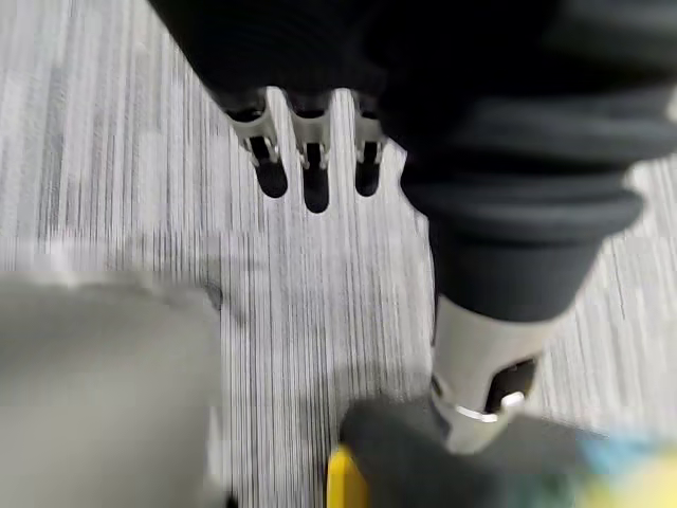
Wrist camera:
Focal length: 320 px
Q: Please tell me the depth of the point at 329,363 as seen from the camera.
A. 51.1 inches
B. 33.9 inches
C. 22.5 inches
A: C
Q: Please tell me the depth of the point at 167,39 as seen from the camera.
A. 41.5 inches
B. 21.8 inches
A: B
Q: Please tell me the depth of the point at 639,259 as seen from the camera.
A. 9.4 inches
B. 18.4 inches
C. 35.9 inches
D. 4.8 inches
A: C
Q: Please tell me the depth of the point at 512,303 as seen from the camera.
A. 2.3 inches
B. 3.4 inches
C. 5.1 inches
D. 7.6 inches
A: B
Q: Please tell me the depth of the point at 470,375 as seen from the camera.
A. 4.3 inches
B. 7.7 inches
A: A
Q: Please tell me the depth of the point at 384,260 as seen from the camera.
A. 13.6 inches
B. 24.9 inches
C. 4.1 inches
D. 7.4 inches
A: B
